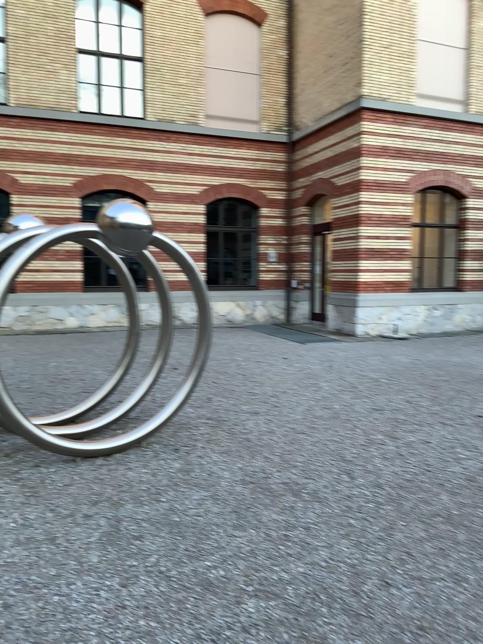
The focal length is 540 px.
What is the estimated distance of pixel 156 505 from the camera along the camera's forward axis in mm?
3604

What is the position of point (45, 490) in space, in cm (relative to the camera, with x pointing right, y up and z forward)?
(-139, -125, 382)

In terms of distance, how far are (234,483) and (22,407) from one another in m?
2.23

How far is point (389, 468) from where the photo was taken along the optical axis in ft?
14.0

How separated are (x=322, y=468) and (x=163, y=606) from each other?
6.57ft

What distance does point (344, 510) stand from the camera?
356 centimetres

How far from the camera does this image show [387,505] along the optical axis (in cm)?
364

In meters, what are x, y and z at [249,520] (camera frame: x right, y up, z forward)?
(0.05, -1.31, 3.41)

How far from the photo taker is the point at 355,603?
2600 mm

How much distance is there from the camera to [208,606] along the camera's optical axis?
101 inches

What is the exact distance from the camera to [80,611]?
2518mm

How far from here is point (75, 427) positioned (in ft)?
15.9

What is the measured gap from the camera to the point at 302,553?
303cm

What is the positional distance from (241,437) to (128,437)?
102 centimetres

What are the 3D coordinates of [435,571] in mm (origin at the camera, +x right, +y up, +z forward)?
(1050, -1381, 2885)
